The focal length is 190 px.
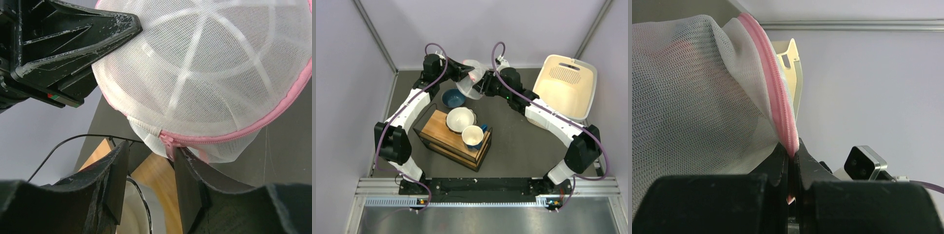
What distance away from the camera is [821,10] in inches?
26.42

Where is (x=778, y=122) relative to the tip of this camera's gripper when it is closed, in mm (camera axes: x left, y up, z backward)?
(8, 16, 37)

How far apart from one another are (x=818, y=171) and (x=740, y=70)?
0.288ft

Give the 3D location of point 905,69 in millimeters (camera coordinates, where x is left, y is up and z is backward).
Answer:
(-428, 176, -701)

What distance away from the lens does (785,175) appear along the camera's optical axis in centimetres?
7.9

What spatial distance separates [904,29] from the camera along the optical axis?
0.692 metres

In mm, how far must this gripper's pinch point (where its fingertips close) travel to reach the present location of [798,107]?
600

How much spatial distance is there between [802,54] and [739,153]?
705 millimetres

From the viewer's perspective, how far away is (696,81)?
0.133 m

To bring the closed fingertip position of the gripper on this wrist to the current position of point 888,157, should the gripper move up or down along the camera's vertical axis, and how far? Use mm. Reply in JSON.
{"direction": "down", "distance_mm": 138}

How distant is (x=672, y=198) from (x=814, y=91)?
781 millimetres

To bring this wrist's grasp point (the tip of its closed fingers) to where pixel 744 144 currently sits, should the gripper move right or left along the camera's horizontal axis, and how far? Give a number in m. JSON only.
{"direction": "left", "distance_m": 0.040}

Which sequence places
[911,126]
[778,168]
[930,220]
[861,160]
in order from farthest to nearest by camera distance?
1. [911,126]
2. [861,160]
3. [778,168]
4. [930,220]

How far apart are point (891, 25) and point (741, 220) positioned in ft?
2.793

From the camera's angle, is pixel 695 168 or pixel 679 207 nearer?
pixel 679 207

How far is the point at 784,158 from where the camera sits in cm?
9.8

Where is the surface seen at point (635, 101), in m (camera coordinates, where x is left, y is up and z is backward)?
(0.093, 0.009, -0.113)

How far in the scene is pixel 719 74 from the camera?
0.458 ft

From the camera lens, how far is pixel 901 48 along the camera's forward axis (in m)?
0.700

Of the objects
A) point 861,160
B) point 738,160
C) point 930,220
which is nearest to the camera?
point 930,220

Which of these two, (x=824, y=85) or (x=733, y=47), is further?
(x=824, y=85)

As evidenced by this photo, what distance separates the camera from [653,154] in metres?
0.120

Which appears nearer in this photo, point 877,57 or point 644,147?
point 644,147

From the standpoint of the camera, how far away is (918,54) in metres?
0.687

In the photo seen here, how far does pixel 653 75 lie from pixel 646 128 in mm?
34

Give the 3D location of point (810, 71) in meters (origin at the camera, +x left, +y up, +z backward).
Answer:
(-0.084, 0.191, -0.791)

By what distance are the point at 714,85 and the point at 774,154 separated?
0.073 meters
